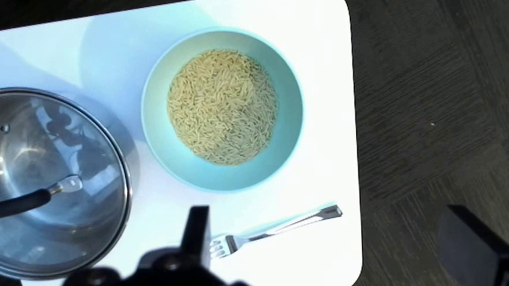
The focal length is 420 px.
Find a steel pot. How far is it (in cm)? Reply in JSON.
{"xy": [29, 241], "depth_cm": 39.2}
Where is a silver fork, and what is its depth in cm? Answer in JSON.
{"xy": [289, 227], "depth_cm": 48.9}
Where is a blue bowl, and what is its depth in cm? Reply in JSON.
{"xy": [224, 178], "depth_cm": 41.8}
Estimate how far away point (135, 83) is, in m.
0.441
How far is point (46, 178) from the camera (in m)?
0.423
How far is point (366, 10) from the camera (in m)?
1.096
